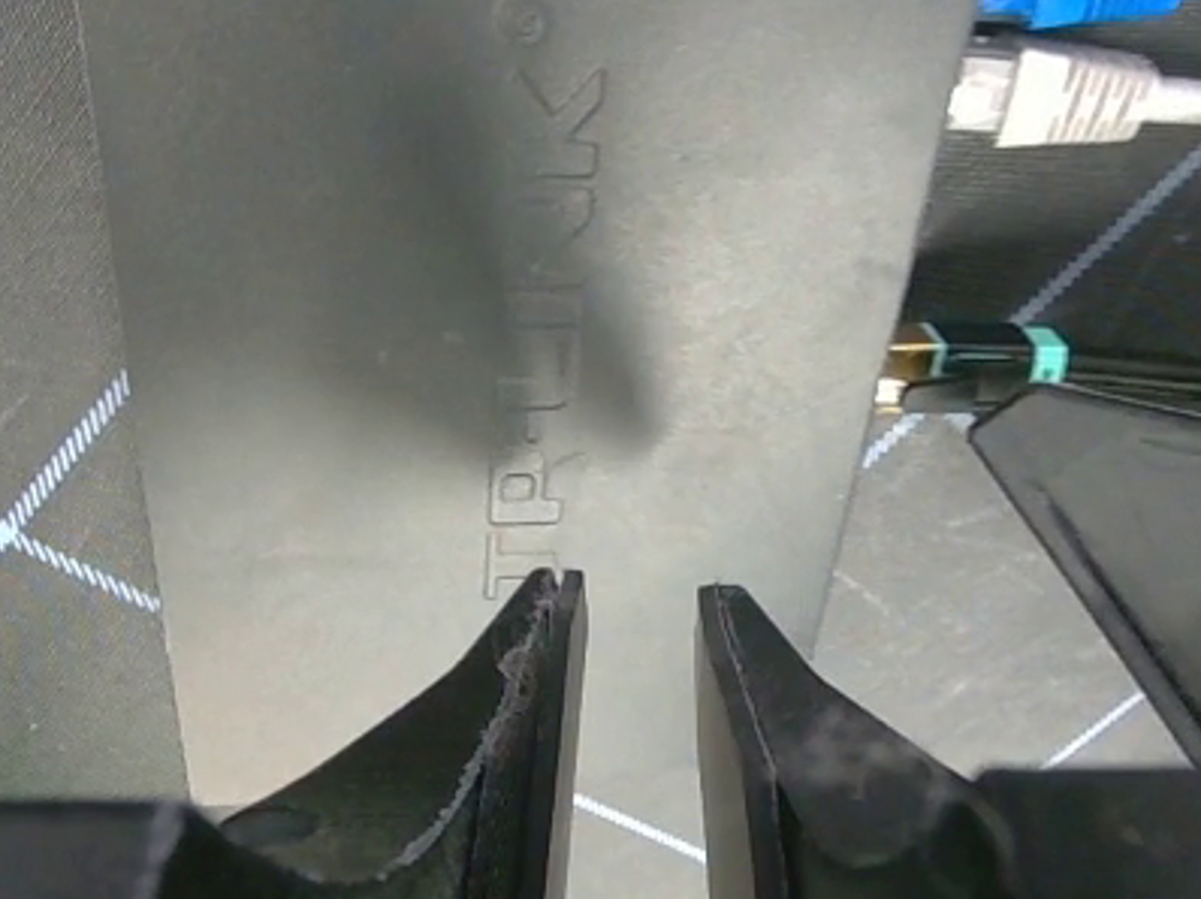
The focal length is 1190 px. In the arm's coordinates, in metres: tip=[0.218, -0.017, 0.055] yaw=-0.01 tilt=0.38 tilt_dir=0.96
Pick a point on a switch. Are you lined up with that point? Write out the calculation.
Switch: pixel (511, 185)
Where the gripper would land: (601, 511)
Gap right in the picture ≈ -0.010 m
Gap up in the picture ≈ 0.049 m
Picture right, in the arm's axes = (cos(yaw), sin(yaw)) = (cos(-0.01), sin(-0.01)) = (1.000, -0.010)
Picture up, in the arm's axes = (-sin(yaw), cos(yaw)) = (0.010, 1.000)
Move = gap right · picture right + gap up · picture up = -0.010 · (1.000, -0.010) + 0.049 · (0.010, 1.000) = (-0.010, 0.049) m
Goal = tip + move = (0.218, -0.017) + (-0.010, 0.049) = (0.208, 0.032) m
Length of the move = √((-0.010)² + 0.049²) = 0.050 m
Lined up (within 0.02 m)? 0.050 ≥ 0.02, so no
